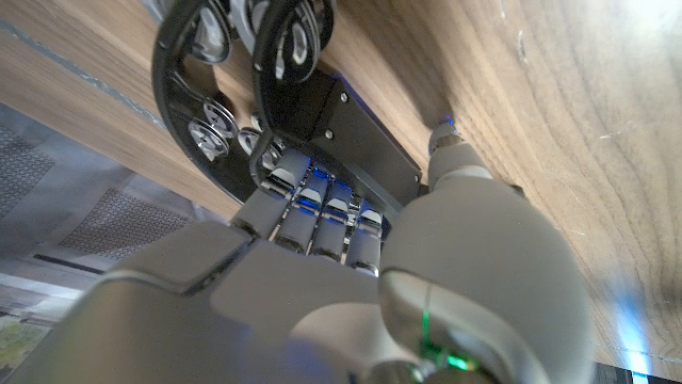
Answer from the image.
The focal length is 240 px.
1. Assess if the surface at (79, 72) is at a larger distance from the camera than the tambourine at (230, 86). True or false?
true
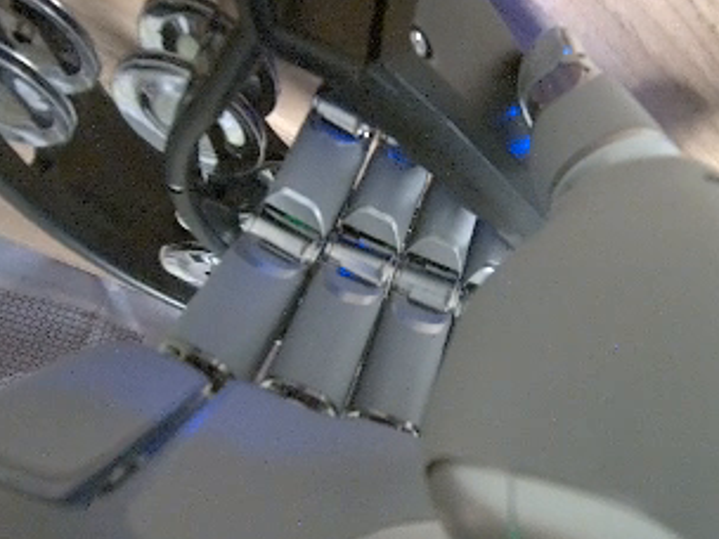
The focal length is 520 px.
2. Assess if the surface at (10, 289) is at a larger distance from the camera than the surface at (611, 13). True or false?
true
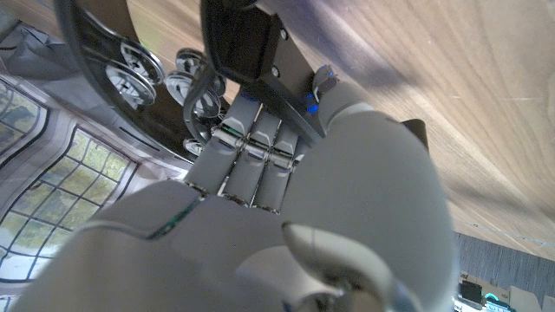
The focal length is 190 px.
3. Assess if the surface at (464, 123) is at a larger distance from the camera than the surface at (93, 187). True or false?
false
